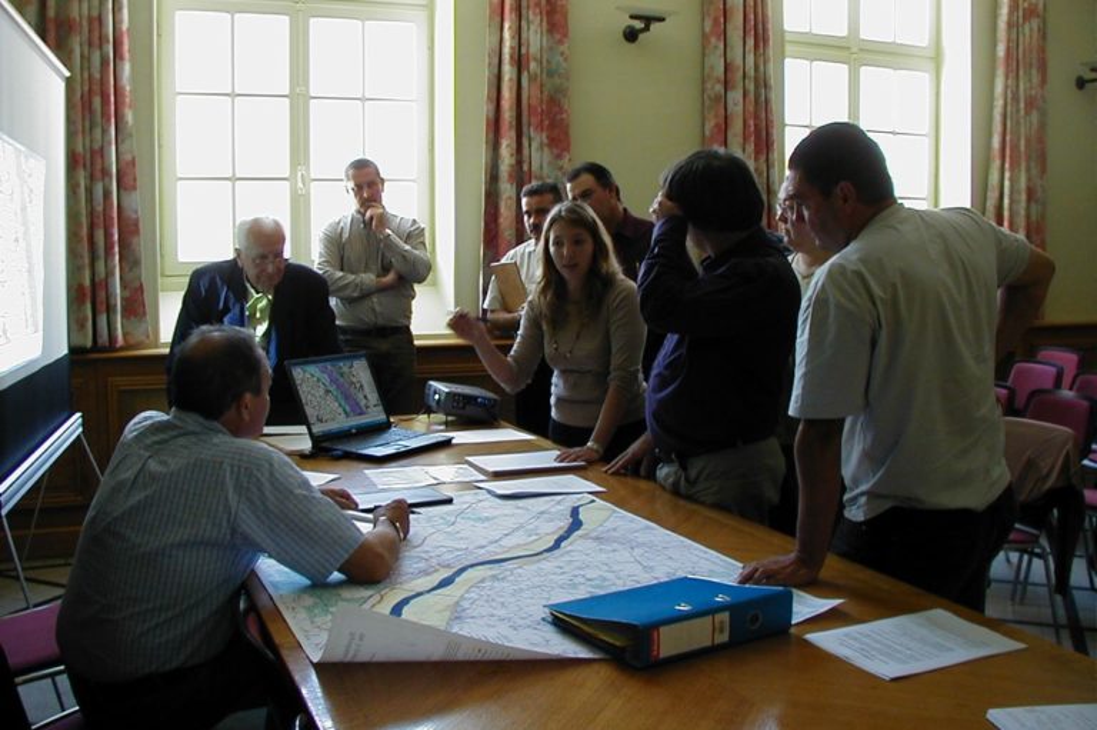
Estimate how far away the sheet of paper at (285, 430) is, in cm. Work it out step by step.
Edge pixels: (262, 431), (307, 430)
Physical size ~ 14.4 cm
Size in the image = sqrt((307 - 262)**2 + (431 - 430)**2) = 45 px
Focal length ~ 980 px
Distance = focal length * physical size / size in the image = 980 * 14.4 / 45 = 313.6 cm
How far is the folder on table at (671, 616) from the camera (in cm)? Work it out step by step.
Edge pixels: (579, 639), (794, 594)
Physical size ~ 28.8 cm
Size in the image = sqrt((794 - 579)**2 + (639 - 594)**2) = 220 px
Distance = focal length * physical size / size in the image = 980 * 28.8 / 220 = 128.3 cm
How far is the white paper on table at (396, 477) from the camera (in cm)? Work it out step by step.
Edge pixels: (363, 471), (438, 483)
Physical size ~ 18.5 cm
Size in the image = sqrt((438 - 363)**2 + (483 - 471)**2) = 76 px
Distance = focal length * physical size / size in the image = 980 * 18.5 / 76 = 238.6 cm
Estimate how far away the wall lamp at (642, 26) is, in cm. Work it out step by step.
Edge pixels: (626, 15), (670, 15)
Physical size ~ 23.4 cm
Size in the image = 670 - 626 = 44 px
Distance = focal length * physical size / size in the image = 980 * 23.4 / 44 = 521.2 cm
